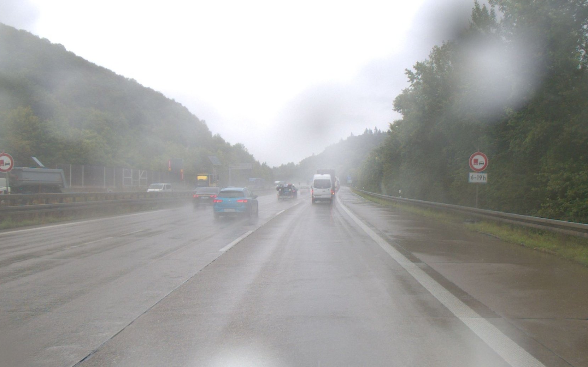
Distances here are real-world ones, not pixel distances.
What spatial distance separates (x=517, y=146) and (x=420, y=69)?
1643 cm

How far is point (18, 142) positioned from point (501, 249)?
64.1 feet

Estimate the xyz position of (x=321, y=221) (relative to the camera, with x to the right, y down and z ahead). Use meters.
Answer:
(2.49, 3.32, 51.76)

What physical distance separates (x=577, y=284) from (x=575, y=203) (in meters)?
12.4

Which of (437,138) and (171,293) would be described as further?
(437,138)

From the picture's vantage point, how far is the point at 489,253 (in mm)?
22429

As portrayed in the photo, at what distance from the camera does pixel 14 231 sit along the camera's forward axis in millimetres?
23129

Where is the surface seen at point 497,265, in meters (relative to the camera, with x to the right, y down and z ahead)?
(8.02, 3.08, 22.21)

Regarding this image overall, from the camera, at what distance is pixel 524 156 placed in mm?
26298

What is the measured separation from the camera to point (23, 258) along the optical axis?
75.7ft

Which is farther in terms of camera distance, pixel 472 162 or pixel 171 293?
pixel 472 162

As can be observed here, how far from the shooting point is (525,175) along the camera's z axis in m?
26.2

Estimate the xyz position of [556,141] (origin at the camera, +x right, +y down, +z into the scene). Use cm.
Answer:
(1107, -168, 2359)

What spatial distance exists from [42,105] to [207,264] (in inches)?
624

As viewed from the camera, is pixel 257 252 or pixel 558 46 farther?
pixel 558 46

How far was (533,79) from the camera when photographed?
22.0 meters

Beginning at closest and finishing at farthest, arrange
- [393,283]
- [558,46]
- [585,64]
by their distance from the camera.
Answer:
[393,283]
[558,46]
[585,64]

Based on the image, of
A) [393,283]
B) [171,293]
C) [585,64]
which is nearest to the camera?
[171,293]

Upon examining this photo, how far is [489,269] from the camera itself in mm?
22319

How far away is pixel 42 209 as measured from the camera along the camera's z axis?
2356cm

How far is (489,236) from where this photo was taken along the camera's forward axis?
22.5m

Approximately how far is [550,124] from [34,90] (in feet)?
68.0

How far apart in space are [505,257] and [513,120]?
6.50 meters
